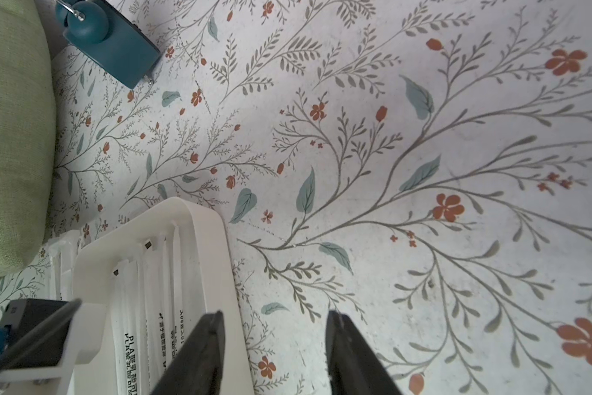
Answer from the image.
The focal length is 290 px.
Looking down the gripper's axis, the fingertips are behind the floral cloth at pixel (415,101) by 12.3 cm.
In the gripper frame, the vertical correction needed to align with the teal alarm clock at pixel (99,30) is 7.5 cm up.
For alignment with the floral cloth at pixel (415,101), the direction of travel is right.
The up/down offset of the floral cloth at pixel (415,101) from the tool axis, in the end effector's frame, is 4.1 cm up.
Only counting the approach direction, the teal alarm clock at pixel (99,30) is forward of the fingertip plane by 24.9 cm.
Measured against the claw, the teal alarm clock at pixel (99,30) lies left.
